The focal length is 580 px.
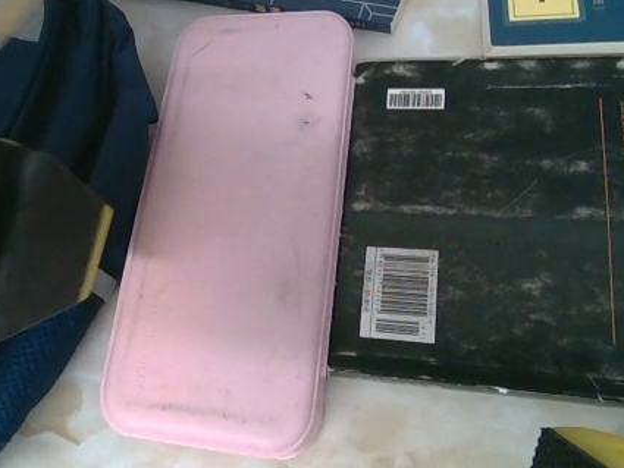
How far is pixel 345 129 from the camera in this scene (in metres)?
0.261

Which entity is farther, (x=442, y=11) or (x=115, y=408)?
(x=442, y=11)

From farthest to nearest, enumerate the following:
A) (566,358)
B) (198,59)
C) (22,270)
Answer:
(198,59)
(566,358)
(22,270)

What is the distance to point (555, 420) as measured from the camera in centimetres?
23.0

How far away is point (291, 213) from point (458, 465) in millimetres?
120

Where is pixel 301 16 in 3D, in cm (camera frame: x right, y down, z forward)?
(-0.5, -10.5, 28.2)

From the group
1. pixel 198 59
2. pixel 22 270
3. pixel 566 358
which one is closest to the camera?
pixel 22 270

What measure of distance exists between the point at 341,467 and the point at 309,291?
2.83 inches

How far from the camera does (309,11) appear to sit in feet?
0.997

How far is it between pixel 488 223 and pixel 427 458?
0.097 meters

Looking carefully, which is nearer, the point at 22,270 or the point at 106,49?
the point at 22,270

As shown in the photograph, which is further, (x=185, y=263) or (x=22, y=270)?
(x=185, y=263)

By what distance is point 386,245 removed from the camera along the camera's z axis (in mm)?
249

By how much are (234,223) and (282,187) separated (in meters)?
0.026

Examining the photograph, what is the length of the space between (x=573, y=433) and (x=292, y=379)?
145 millimetres

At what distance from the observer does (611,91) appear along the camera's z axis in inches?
10.15

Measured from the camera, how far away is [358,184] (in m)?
0.259

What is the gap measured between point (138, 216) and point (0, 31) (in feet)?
0.355

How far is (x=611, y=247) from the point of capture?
236 mm

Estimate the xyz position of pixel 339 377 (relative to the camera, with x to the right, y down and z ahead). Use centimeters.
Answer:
(1.1, 6.1, 24.5)

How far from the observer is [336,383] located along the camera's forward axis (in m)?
0.245

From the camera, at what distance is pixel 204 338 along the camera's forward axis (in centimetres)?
23.4

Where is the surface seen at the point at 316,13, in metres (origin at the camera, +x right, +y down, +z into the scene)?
(0.002, -0.107, 0.282)
